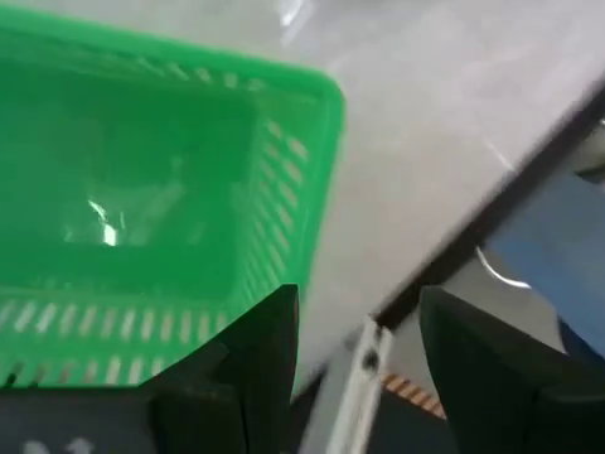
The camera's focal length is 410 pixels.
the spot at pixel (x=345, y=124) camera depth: 14.9cm
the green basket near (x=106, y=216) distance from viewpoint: 15.3cm
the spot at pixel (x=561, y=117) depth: 15.9cm
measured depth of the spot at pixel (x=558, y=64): 14.9cm
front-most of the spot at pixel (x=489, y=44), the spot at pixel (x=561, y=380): the spot at pixel (x=561, y=380)
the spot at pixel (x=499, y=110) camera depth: 15.4cm
